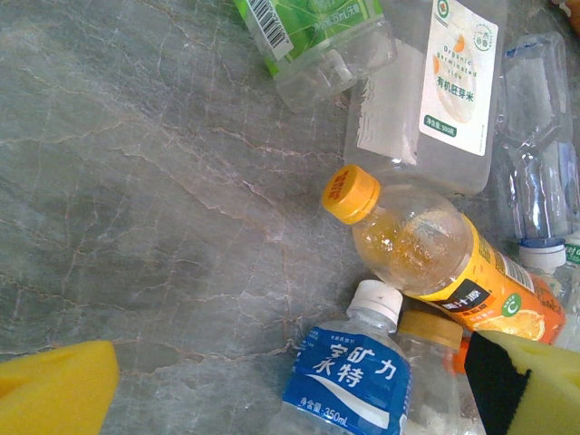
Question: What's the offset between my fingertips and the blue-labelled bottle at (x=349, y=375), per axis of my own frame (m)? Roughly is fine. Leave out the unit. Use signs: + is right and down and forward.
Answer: +0.03, +0.08, +0.06

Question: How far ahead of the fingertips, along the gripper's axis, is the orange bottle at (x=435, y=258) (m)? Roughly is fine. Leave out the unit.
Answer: 0.10

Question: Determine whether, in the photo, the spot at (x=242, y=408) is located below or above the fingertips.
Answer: below

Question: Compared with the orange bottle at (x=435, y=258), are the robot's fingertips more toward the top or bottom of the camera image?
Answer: bottom

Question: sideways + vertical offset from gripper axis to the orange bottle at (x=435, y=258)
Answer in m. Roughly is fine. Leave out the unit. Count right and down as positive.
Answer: +0.08, +0.04

